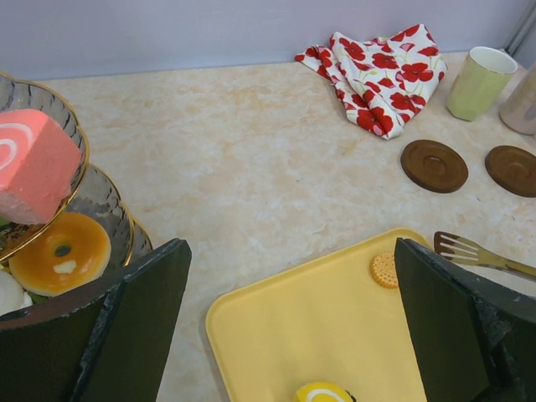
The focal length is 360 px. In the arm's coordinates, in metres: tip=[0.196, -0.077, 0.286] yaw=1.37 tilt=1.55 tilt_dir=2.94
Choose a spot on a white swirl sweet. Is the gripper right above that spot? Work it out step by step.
White swirl sweet: pixel (4, 141)
Going straight down, the gripper lands at: (259, 392)
Gap right in the image: about -0.152 m
Gap up in the image: about 0.067 m
Image right, in the arm's axes = (cos(yaw), sin(yaw)) = (cos(1.37), sin(1.37)) = (0.199, 0.980)
Image up, in the arm's axes = (-sin(yaw), cos(yaw)) = (-0.980, 0.199)
Move = gap right * image right + gap up * image up = -0.152 * (0.199, 0.980) + 0.067 * (-0.980, 0.199) = (-0.096, -0.136) m
Goal = tip + move = (0.196, -0.077) + (-0.096, -0.136) = (0.100, -0.213) m
Length of the move = sqrt((-0.096)^2 + (-0.136)^2) = 0.166 m
Lined up (within 0.02 m)? 0.166 >= 0.02, so no
